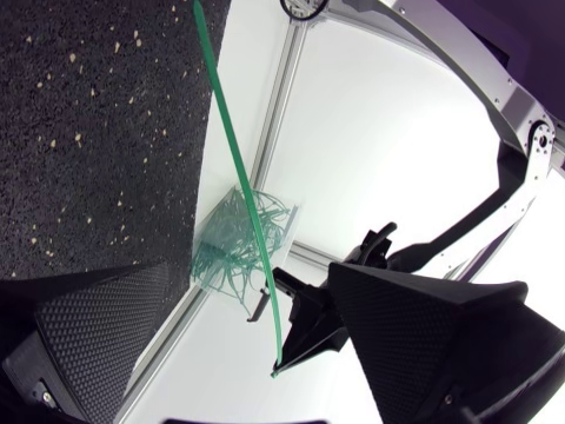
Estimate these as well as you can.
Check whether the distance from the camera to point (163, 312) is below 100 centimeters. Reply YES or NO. YES
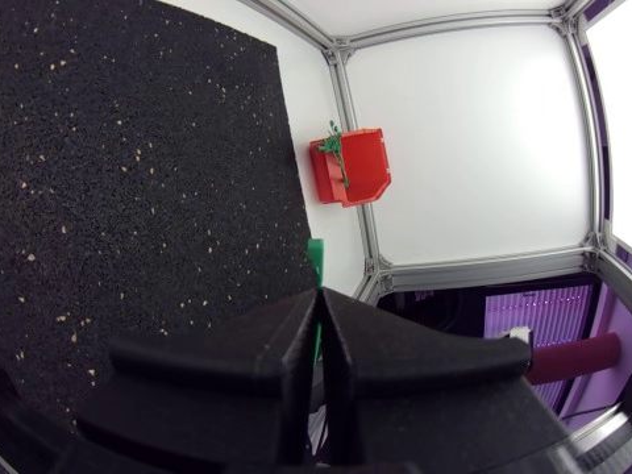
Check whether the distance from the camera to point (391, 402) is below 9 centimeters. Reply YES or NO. YES
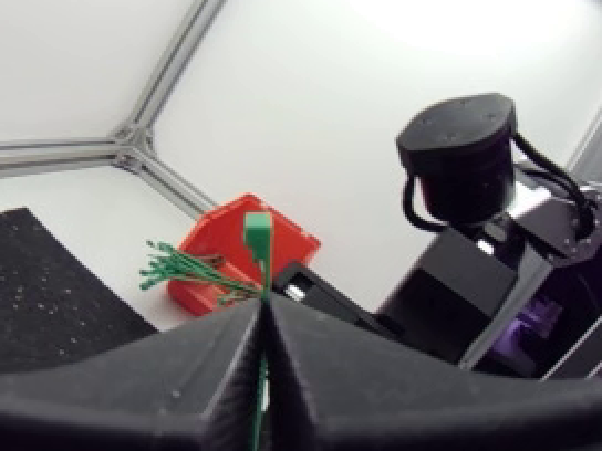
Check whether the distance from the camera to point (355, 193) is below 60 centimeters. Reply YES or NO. NO
